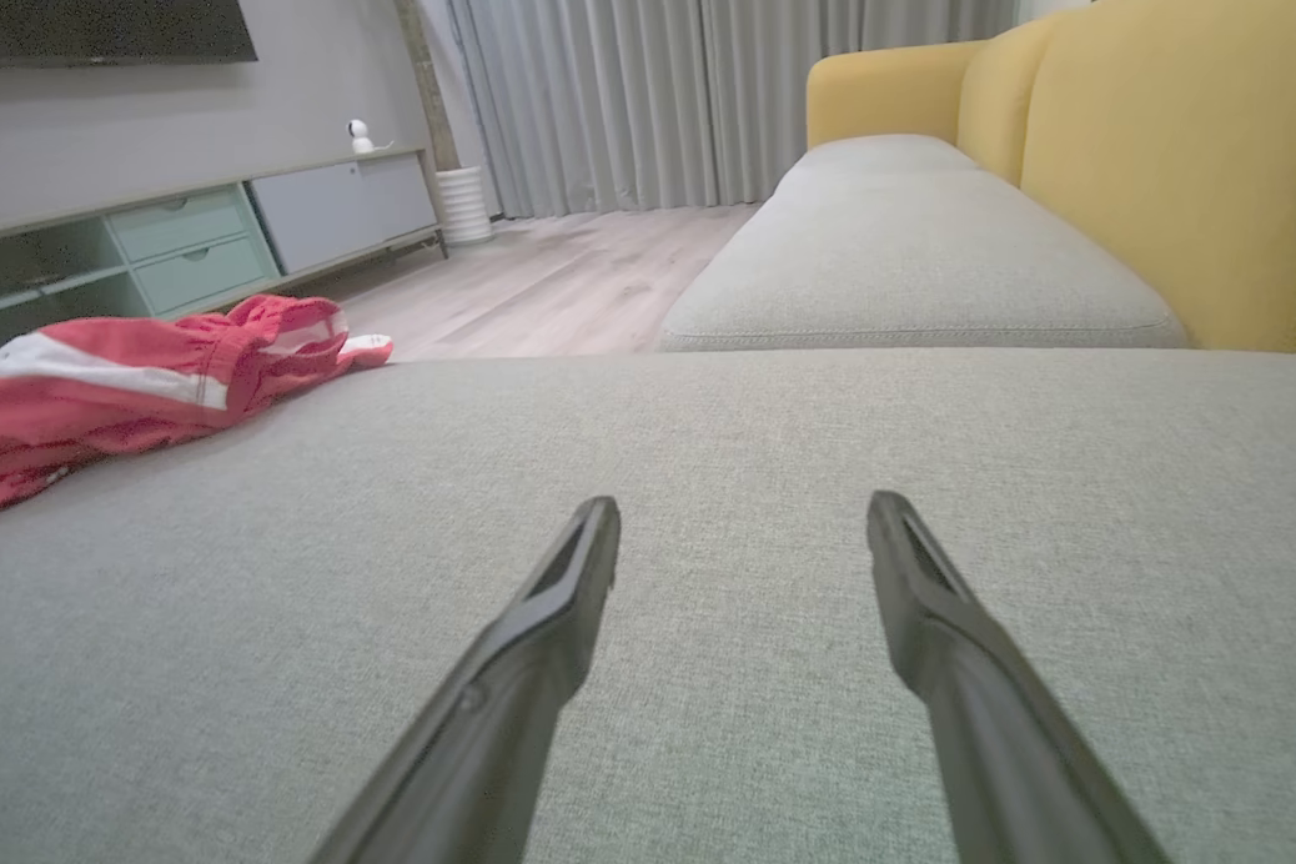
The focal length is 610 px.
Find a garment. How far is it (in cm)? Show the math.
Pixel: (122, 377)
Edge pixels: (116, 319), (164, 446)
Size in pixels = sqrt((164 - 116)^2 + (446 - 319)^2) = 136 px
Physical size ≈ 8.6 cm
Depth = focal length * physical size / size in pixels = 610 * 8.6 / 136 = 38.6 cm
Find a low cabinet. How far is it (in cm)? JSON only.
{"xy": [185, 240], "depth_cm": 181.9}
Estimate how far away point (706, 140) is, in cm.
357.1
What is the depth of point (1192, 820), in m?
0.158
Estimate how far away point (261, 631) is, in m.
0.248
